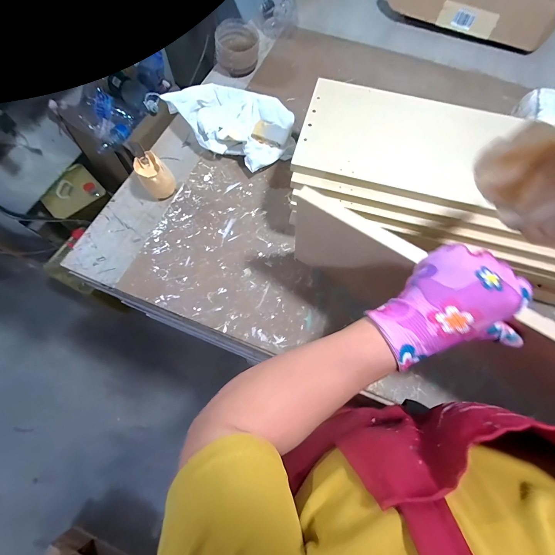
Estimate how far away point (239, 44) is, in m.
0.633
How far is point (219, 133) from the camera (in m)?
0.556
